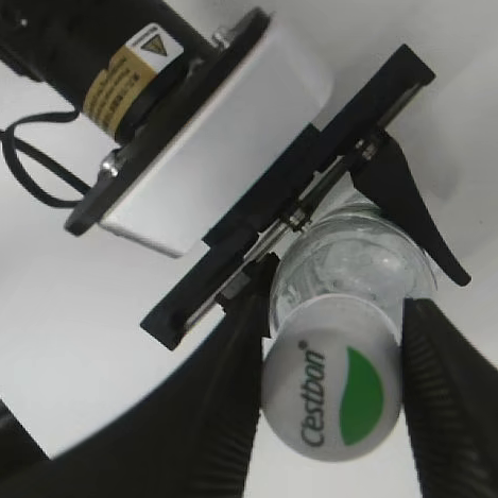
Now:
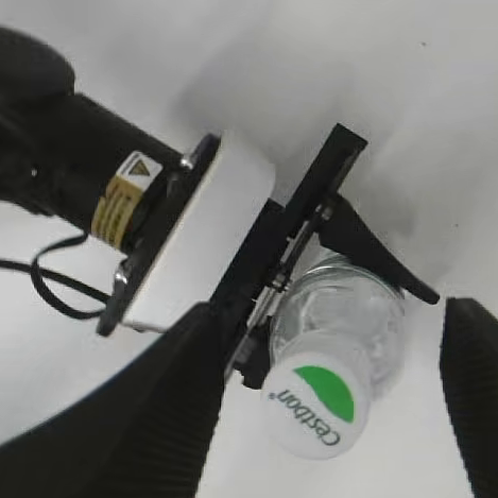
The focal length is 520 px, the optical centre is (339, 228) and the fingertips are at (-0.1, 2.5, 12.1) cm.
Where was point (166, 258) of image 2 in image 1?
[170, 159]
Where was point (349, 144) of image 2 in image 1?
[412, 74]
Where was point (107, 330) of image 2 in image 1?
[80, 229]
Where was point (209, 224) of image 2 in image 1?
[236, 131]
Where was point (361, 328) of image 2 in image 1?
[382, 298]
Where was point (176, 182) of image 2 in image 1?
[202, 65]
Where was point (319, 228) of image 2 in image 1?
[355, 169]
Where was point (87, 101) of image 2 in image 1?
out of view
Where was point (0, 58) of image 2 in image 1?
out of view
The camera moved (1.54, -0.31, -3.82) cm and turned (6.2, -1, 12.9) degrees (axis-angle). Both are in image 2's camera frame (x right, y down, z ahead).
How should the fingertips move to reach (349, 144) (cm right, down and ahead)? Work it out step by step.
Match in image 1: (412, 74)
Lens distortion: small
With the camera's turn undone = (412, 74) rotated by (-6.2, 1, -12.9) degrees = (390, 120)
Shift in x = 390 - 349 = 41 px
Pixels from centre = 390 - 339 = 51 px
Depth = (focal length * move right - pixels from centre * move ahead) / shift = (520 * 1.54 - 51 * (-3.82)) / 41 = (800.8 - (-194.82)) / 41 = 995.62 / 41 = 24.3 cm
Right of the camera = (x - centre x) * depth / focal length = (349 - 339) * 24.3 / 520 = 0.5 cm
Down from the camera = (y - centre y) * depth / focal length = (144 - 228) * 24.3 / 520 = -3.9 cm
From the fingertips = (right, down, depth) - fingertips = (0.5, -3.9, 24.3) - (-0.1, 2.5, 12.1) = (0.6, -6.4, 12.2) cm
Is that point where the fingertips would close? no
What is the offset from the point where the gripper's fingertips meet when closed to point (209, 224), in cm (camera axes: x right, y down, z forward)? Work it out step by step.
Match in image 1: (236, 131)
Lens distortion: small
With the camera's turn undone = (236, 131) rotated by (-6.2, 1, -12.9) degrees = (234, 212)
Shift in x = 234 - 209 = 25 px
Pixels from centre = 234 - 339 = -105 px
Depth = (focal length * move right - pixels from centre * move ahead) / shift = (520 * 1.54 - (-105) * (-3.82)) / 25 = (800.8 - 401.1) / 25 = 399.7 / 25 = 16.0 cm
Right of the camera = (x - centre x) * depth / focal length = (209 - 339) * 16.0 / 520 = -4.0 cm
Down from the camera = (y - centre y) * depth / focal length = (224 - 228) * 16.0 / 520 = -0.1 cm
From the fingertips = (right, down, depth) - fingertips = (-4.0, -0.1, 16.0) - (-0.1, 2.5, 12.1) = (-3.9, -2.6, 3.9) cm
Is that point where the fingertips would close? no
